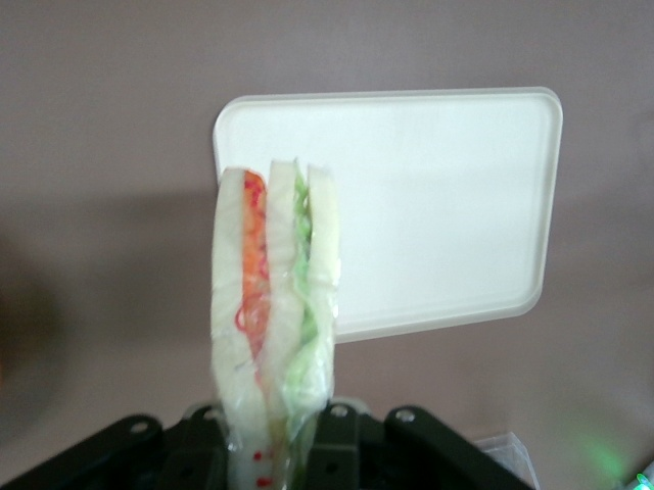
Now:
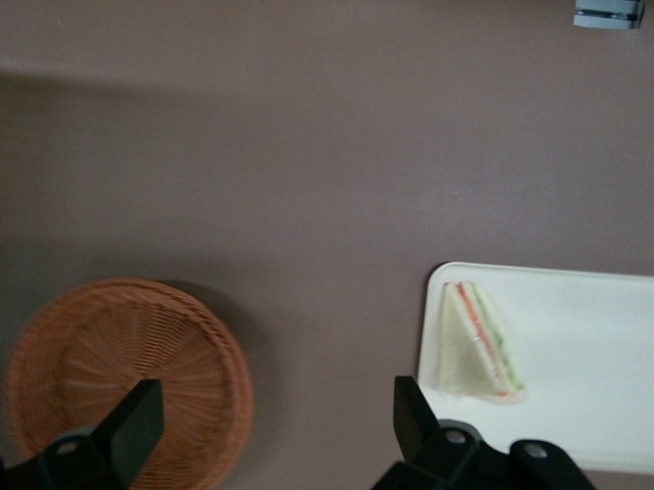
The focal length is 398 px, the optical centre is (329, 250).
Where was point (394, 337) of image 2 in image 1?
[186, 219]
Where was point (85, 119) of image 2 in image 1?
out of view
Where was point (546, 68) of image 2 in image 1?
out of view
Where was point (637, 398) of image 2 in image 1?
[483, 242]
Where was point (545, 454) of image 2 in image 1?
on the gripper
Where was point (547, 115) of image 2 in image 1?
out of view
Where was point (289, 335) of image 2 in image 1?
[35, 240]
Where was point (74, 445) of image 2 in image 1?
on the gripper
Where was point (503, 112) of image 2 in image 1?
out of view
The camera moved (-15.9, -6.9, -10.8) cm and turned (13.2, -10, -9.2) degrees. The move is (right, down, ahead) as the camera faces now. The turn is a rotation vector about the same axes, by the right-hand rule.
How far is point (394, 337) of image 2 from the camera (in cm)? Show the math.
Same point in image 1: (186, 219)
Lens distortion: small
Corrected for the turn = (186, 219) rotated by (-13.2, 10, 9.2) degrees = (259, 294)
Parallax in x = 259 - 394 = -135 px
Pixels from centre = 259 - 329 = -70 px
Depth = (focal length × move right - pixels from centre × move ahead) / parallax = (398 × (-15.9) - (-70) × (-10.8)) / (-135) = (-6328.2 - 756) / (-135) = -7084.2 / (-135) = 52.5 cm
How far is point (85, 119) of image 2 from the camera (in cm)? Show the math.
Same point in image 1: out of view, so can't triangulate
Depth ≈ 49.4 cm
